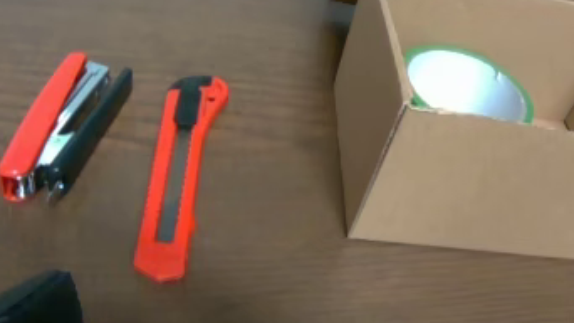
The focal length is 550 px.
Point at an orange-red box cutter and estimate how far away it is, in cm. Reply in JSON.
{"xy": [197, 98], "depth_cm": 33.8}
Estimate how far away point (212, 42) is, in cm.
39.9
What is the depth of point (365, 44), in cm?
31.4
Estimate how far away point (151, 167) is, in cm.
30.0
